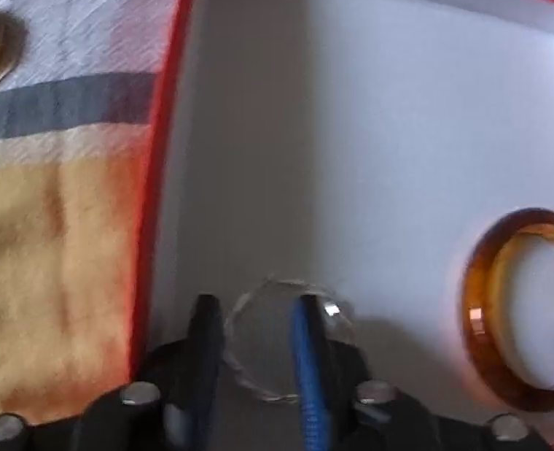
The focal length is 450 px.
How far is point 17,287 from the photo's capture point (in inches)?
4.57

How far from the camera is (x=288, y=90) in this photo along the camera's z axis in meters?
0.163

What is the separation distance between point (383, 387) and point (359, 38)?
14.8 cm

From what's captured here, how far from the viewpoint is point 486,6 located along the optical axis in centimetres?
19.2

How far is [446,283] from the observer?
0.479ft

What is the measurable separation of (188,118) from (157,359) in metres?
0.086

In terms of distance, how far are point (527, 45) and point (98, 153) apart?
21.4 centimetres

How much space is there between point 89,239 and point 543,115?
200 mm

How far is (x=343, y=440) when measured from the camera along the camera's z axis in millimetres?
72

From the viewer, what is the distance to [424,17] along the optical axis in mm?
190

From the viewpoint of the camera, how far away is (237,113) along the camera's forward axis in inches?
6.16

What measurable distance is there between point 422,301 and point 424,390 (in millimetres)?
30

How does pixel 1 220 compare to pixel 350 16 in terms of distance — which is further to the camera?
pixel 350 16

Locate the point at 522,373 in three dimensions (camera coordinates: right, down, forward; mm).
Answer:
(88, 54, 137)

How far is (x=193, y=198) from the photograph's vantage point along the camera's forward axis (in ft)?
0.468

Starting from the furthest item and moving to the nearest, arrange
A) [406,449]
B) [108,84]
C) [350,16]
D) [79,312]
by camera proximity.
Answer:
[350,16], [108,84], [79,312], [406,449]

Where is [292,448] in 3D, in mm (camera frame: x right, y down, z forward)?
(5, 65, 120)

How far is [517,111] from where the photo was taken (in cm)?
18.0

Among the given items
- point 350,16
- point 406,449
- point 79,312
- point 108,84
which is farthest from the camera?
point 350,16

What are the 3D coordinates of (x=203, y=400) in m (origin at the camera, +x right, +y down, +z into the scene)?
(-0.014, 0.034, 0.081)

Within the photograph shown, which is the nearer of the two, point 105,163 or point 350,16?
point 105,163

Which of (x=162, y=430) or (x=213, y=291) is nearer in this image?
(x=162, y=430)

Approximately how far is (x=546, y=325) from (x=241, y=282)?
116 mm
